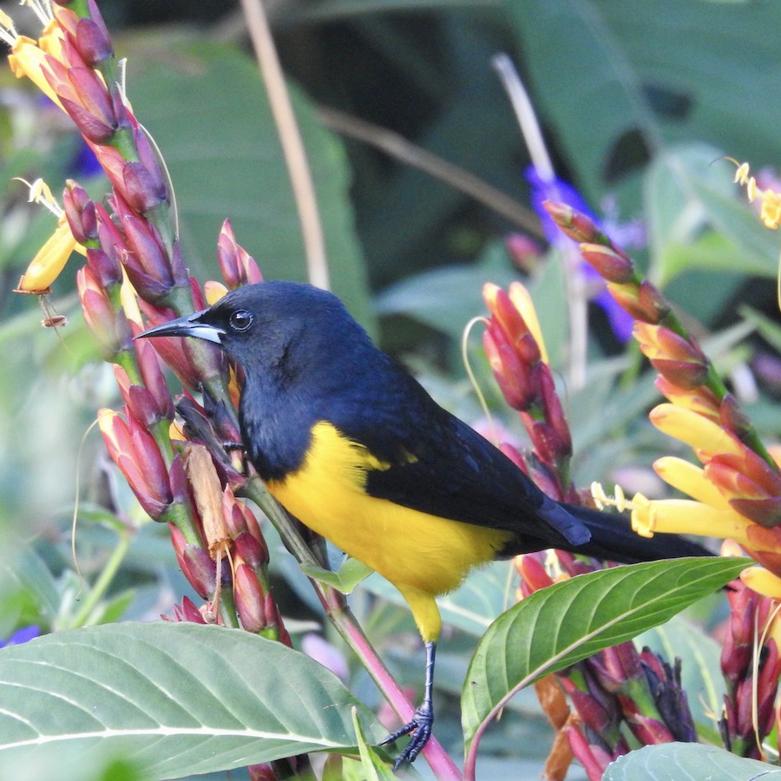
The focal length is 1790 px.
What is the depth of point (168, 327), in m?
0.49
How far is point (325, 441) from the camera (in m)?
0.57
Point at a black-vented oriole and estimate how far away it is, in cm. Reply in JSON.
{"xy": [386, 460], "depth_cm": 57.0}
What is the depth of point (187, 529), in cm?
47.5
